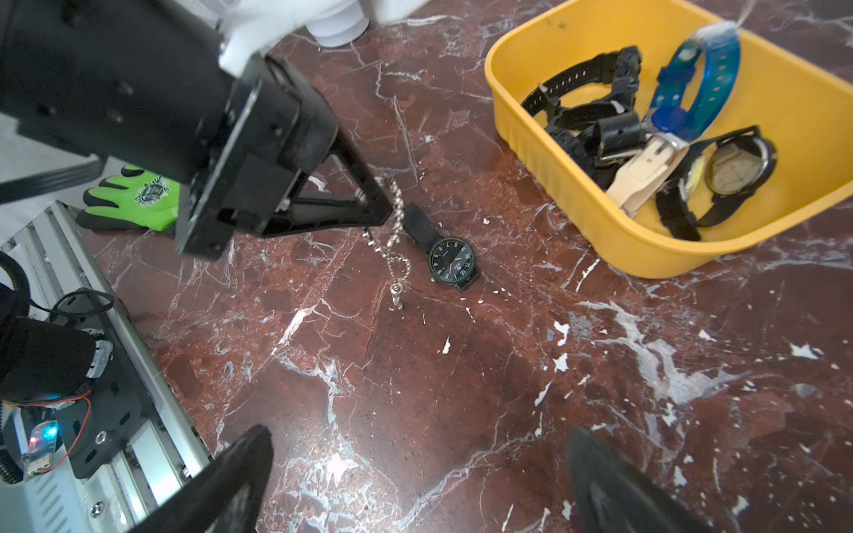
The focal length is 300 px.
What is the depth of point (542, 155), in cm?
23.9
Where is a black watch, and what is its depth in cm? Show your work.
Pixel: (448, 252)
Endpoints: (403, 225), (476, 279)
Apparent size = √((476 − 403)² + (279 − 225)²) = 91 px
Real size ≈ 7.7 cm
Depth = focal length × real size ÷ apparent size = 300 × 7.7 ÷ 91 = 25.4 cm
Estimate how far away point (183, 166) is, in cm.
10.8
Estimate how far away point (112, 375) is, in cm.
28.4
